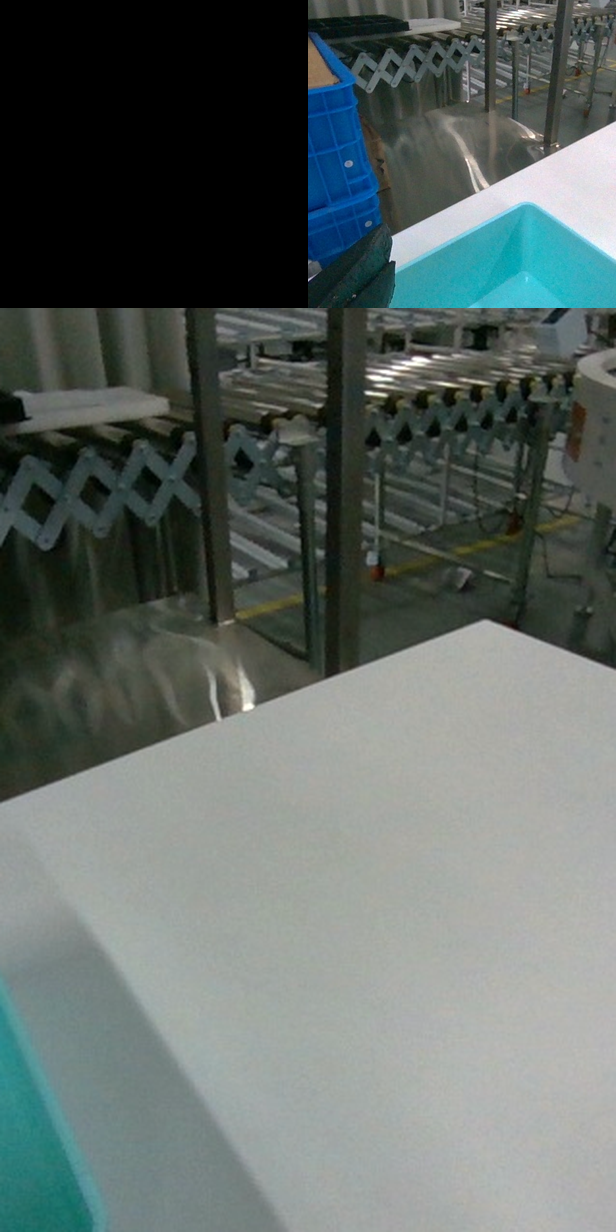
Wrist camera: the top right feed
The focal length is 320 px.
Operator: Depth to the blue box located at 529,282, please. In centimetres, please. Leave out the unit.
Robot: 37.0
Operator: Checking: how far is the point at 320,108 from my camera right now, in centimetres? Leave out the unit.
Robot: 39.2
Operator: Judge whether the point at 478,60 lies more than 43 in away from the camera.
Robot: yes
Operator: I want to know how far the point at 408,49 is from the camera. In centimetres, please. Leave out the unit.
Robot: 143.7
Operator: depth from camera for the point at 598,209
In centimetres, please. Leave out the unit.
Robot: 49.2
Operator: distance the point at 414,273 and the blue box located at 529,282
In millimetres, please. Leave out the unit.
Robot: 154
